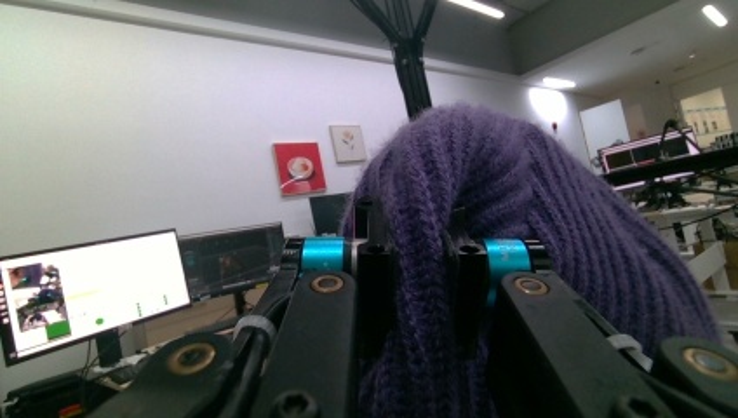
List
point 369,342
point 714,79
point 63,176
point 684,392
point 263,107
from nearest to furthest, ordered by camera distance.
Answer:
1. point 684,392
2. point 369,342
3. point 63,176
4. point 263,107
5. point 714,79

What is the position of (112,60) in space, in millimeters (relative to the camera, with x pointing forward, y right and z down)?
(2934, -2015, -1163)

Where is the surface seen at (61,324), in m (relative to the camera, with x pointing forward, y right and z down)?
(1.362, -1.119, 0.422)

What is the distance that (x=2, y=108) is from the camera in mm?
2497

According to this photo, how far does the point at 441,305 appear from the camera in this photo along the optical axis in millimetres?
87

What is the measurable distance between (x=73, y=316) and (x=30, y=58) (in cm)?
230.2

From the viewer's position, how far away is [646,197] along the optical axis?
69.54 inches

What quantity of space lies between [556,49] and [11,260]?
6887 millimetres

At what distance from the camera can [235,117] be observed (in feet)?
11.286

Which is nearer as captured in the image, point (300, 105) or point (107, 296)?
point (107, 296)

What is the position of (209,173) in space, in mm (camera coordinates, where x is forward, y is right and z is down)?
(3221, -1365, -302)

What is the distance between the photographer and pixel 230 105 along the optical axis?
3434 mm

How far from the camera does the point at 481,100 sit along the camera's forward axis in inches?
221.67

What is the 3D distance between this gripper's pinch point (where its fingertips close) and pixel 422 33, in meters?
1.708

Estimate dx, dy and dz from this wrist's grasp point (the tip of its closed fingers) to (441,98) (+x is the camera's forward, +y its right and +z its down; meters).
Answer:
(5.006, 0.962, -1.501)

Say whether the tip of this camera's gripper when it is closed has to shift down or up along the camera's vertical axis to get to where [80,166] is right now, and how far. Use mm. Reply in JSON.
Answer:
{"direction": "up", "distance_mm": 311}

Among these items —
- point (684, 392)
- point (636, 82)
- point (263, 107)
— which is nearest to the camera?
point (684, 392)

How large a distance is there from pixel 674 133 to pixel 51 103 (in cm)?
422.0

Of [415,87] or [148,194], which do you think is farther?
[148,194]

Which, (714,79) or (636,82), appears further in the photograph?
(636,82)

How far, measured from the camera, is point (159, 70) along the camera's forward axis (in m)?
3.127

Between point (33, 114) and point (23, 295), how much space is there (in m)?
1.945

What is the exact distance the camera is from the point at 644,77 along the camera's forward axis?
666.0 cm

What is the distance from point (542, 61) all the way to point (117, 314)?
6.627m

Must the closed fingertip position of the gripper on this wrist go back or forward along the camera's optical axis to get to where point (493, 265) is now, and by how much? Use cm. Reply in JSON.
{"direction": "back", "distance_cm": 2.9}

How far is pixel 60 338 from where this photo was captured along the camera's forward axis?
1352 millimetres

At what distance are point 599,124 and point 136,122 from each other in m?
7.180
